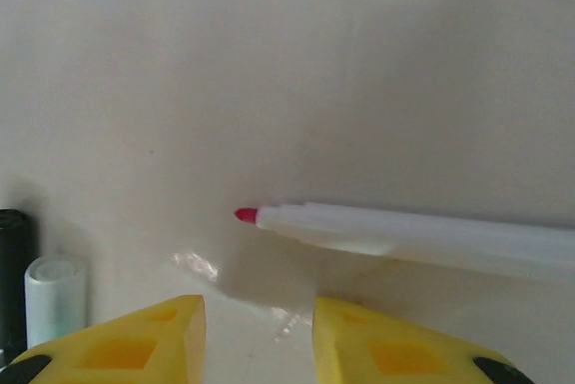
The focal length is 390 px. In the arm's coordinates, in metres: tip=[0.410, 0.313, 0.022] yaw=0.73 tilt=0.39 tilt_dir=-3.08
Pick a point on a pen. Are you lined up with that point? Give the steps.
Pen: pixel (513, 250)
Going straight down, the gripper lands at: (264, 305)
Offset right in the image ≈ 0.051 m
Offset up in the image ≈ 0.023 m
Image right, in the arm's axes = (cos(yaw), sin(yaw)) = (cos(0.73), sin(0.73)) = (0.745, 0.667)
Image up, in the arm's axes = (-sin(yaw), cos(yaw)) = (-0.667, 0.745)
Move = offset right * image right + offset up * image up = 0.051 * (0.745, 0.667) + 0.023 * (-0.667, 0.745) = (0.023, 0.051) m
New position = tip + move = (0.410, 0.313) + (0.023, 0.051) = (0.433, 0.364) m
Length of the move = sqrt(0.023^2 + 0.051^2) = 0.056 m
Lined up (within 0.02 m)? 0.056 >= 0.02, so no
